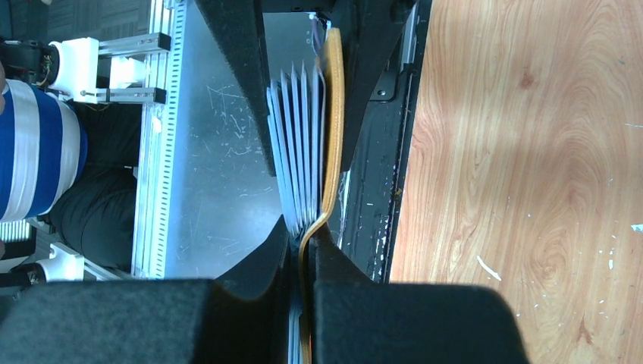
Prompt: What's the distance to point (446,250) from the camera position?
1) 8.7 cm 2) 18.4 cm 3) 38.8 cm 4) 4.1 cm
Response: 3

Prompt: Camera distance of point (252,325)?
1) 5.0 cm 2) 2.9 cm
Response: 1

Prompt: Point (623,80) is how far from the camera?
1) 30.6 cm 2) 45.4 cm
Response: 1

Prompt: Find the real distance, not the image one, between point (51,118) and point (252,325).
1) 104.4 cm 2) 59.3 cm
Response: 1

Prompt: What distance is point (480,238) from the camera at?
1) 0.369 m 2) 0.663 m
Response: 1

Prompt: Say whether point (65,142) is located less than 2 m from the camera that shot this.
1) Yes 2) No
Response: 1

